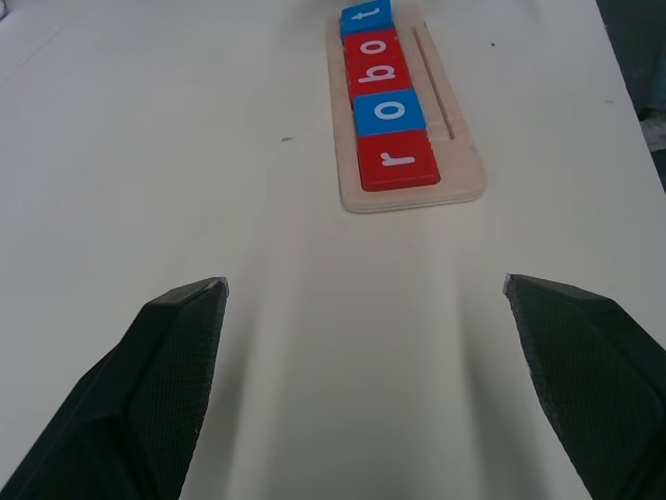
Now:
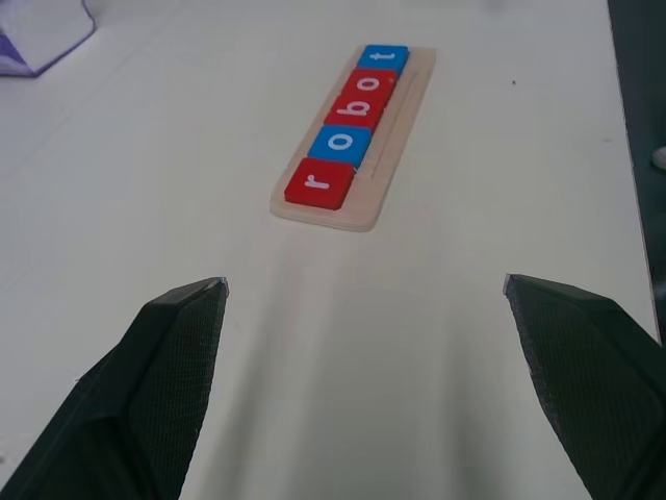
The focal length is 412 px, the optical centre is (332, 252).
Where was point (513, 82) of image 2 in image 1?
[505, 31]
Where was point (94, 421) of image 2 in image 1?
on the gripper
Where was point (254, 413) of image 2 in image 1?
[334, 441]
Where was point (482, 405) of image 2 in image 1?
hidden
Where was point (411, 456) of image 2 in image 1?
[547, 452]
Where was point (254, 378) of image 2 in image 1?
[321, 398]
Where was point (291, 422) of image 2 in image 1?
[386, 443]
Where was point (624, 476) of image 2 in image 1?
on the gripper
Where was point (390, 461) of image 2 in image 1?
[524, 464]
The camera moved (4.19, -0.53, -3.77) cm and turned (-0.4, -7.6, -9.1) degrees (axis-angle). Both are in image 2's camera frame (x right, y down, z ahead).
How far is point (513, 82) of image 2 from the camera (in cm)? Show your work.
In image 1: (505, 31)
Lens distortion: small
With the camera's turn undone = (505, 31) rotated by (0.4, 7.6, 9.1) degrees = (611, 48)
Parallax in x = 611 − 513 = 98 px
Pixels from centre = 611 − 332 = 279 px
Depth = (focal length × move right − pixels from centre × move ahead) / parallax = (412 × 4.19 − 279 × (-3.77)) / 98 = (1726.28 − (-1051.83)) / 98 = 2778.11 / 98 = 28.3 cm
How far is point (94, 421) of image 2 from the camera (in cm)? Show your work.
In image 1: it moves with the camera, so can't triangulate
Depth by eye ≈ 5.7 cm
